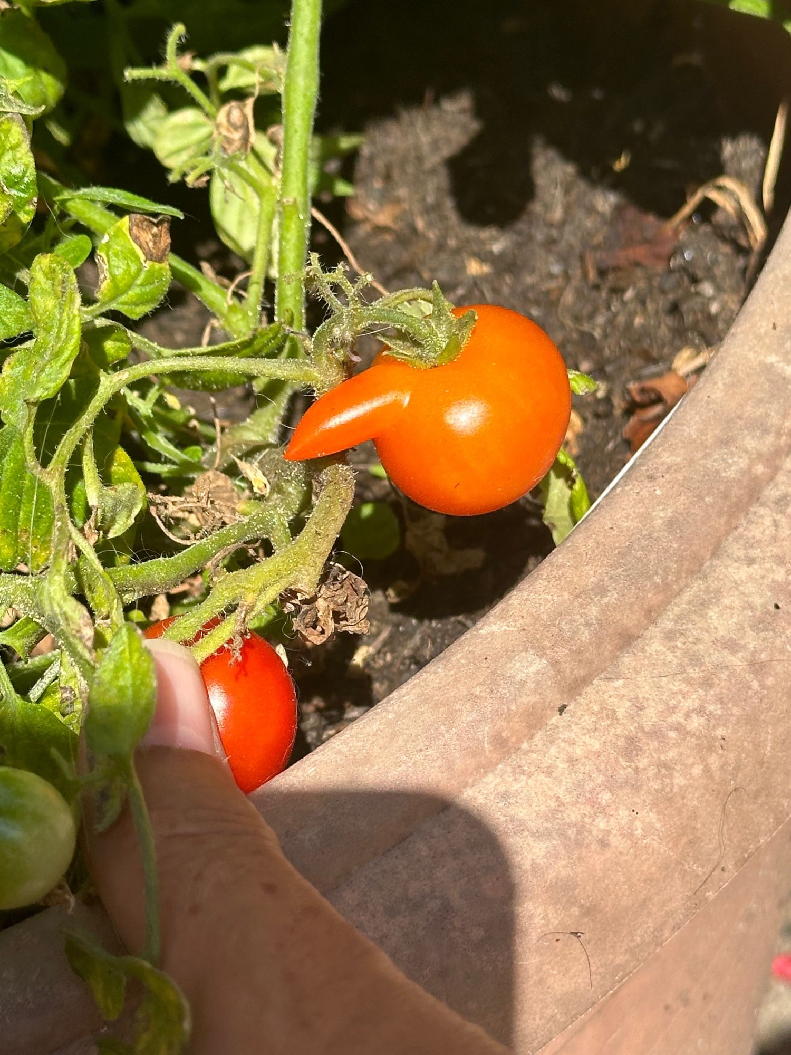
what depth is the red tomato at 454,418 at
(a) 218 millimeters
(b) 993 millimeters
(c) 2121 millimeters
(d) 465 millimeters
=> a
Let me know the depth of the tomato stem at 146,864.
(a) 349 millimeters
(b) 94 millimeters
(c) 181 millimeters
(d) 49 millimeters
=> c
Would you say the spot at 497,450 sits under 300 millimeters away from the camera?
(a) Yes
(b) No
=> a
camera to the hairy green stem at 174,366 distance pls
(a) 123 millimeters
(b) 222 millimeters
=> b
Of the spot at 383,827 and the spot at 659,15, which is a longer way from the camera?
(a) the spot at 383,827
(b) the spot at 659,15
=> b
